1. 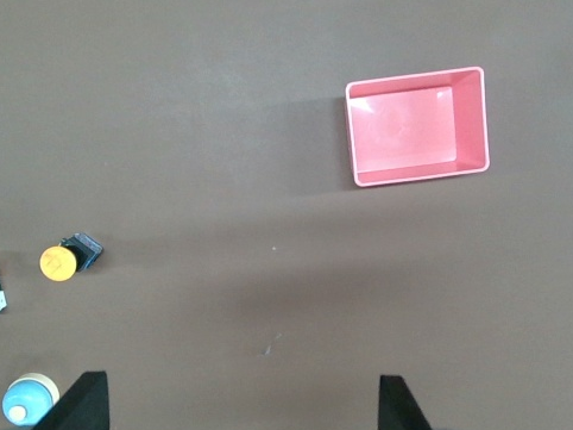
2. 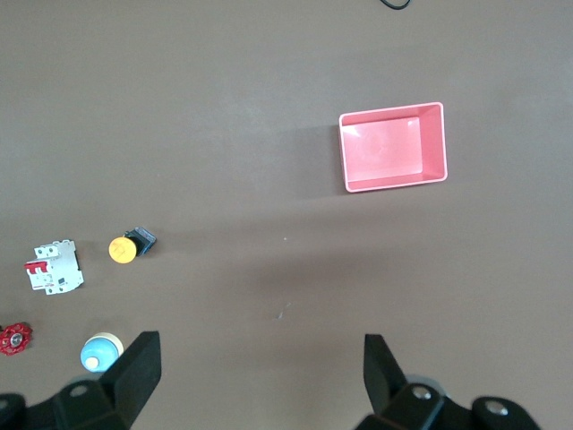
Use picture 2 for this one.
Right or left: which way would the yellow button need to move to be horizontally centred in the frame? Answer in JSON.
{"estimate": "right"}
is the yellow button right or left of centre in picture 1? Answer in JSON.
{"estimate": "left"}
